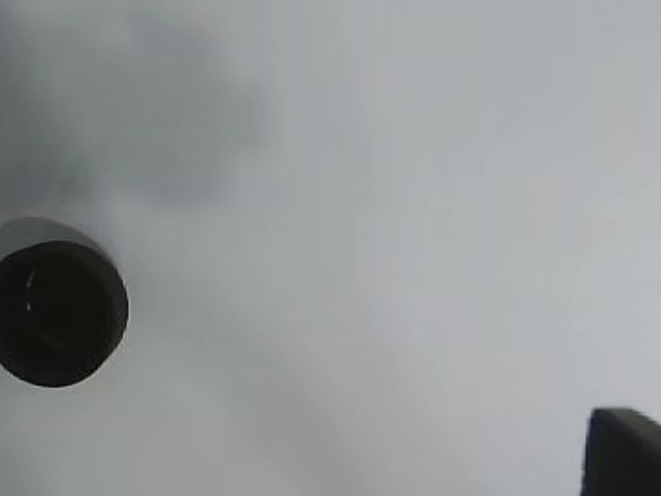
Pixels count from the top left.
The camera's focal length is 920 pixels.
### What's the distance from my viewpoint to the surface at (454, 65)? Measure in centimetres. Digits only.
30.5

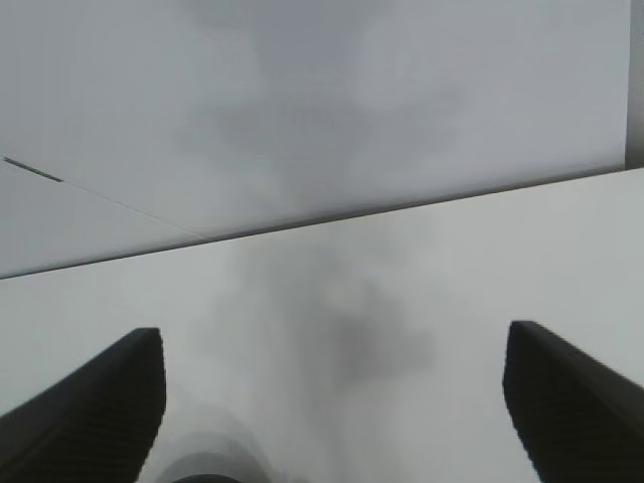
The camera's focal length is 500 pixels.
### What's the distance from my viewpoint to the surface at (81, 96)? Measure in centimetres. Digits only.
33.0

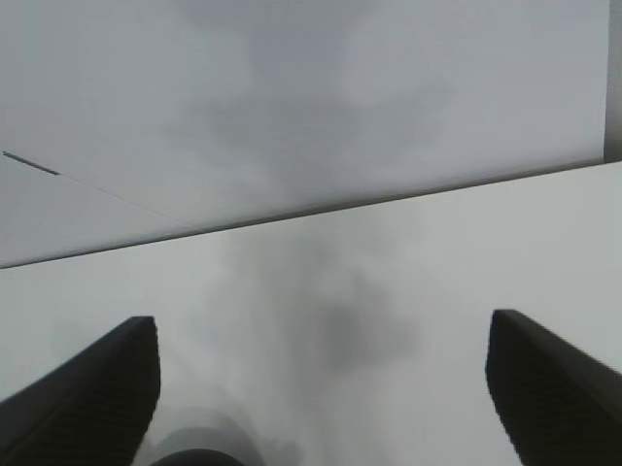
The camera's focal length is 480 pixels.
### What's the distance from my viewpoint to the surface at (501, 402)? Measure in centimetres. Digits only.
8.4

